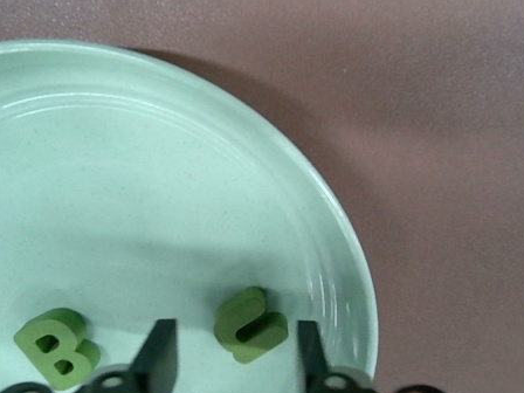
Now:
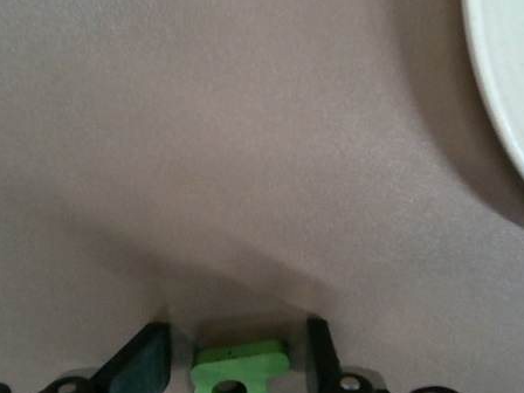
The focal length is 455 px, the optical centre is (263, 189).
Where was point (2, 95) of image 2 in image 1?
out of view
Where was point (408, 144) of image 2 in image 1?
out of view
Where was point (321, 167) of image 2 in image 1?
out of view
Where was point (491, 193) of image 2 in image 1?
out of view
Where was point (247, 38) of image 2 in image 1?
out of view
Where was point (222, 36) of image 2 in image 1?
out of view
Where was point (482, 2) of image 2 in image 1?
out of view
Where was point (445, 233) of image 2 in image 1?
out of view
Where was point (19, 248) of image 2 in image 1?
out of view
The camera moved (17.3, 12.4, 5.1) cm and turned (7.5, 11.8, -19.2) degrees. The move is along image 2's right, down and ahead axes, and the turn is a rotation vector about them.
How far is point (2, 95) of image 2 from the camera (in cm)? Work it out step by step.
Match in image 1: out of view, so can't triangulate
Depth ≈ 13.3 cm
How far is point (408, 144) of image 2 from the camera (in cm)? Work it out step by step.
Match in image 1: out of view, so can't triangulate
Depth ≈ 14.3 cm
